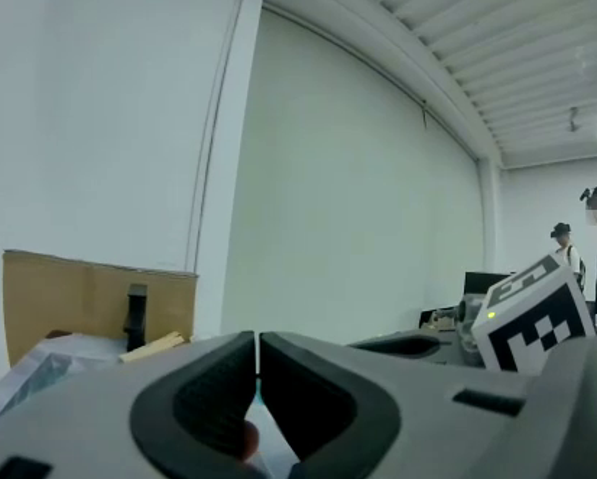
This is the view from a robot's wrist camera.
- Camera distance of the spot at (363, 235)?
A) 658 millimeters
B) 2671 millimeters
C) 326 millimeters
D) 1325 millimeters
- D) 1325 millimeters
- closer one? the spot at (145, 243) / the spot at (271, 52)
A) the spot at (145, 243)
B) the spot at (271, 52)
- A) the spot at (145, 243)
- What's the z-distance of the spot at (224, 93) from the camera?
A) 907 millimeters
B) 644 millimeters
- B) 644 millimeters
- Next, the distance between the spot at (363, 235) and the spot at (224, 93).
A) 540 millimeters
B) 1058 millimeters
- B) 1058 millimeters
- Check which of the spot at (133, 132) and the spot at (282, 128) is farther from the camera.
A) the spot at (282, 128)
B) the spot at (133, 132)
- A) the spot at (282, 128)
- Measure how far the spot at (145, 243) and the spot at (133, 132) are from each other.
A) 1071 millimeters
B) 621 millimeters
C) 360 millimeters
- C) 360 millimeters
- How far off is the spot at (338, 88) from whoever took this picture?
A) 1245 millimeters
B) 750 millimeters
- A) 1245 millimeters
